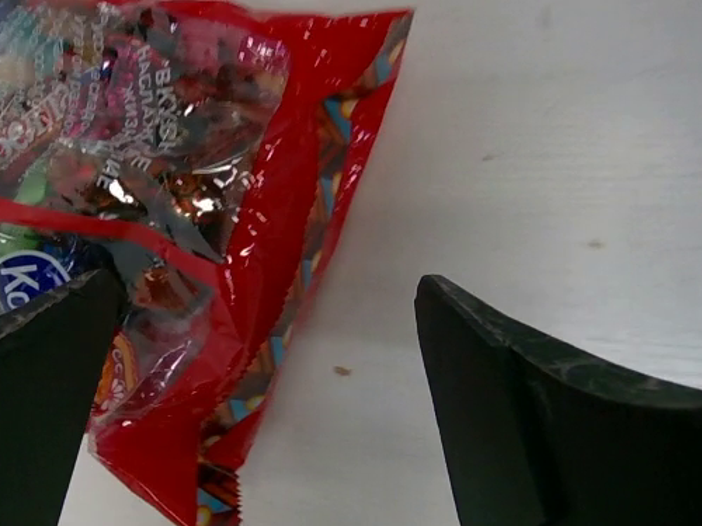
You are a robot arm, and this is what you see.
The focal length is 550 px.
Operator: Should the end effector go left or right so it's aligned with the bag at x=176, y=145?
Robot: Left.
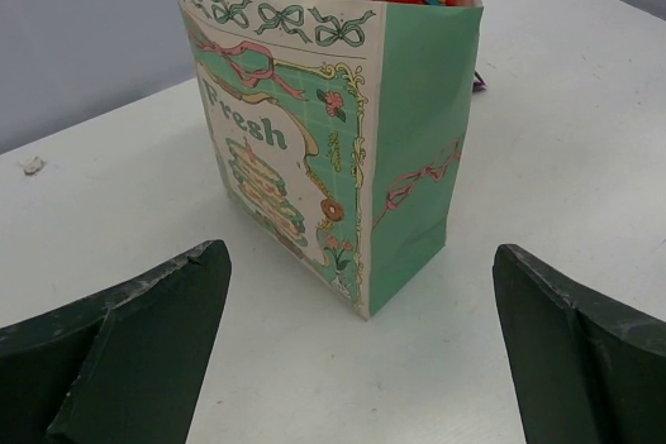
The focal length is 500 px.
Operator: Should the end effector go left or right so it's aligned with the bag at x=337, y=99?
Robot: Left.
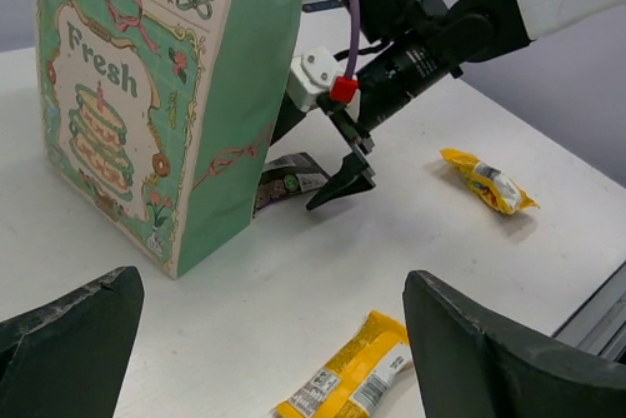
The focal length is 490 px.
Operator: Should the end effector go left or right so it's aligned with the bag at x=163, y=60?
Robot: Left.
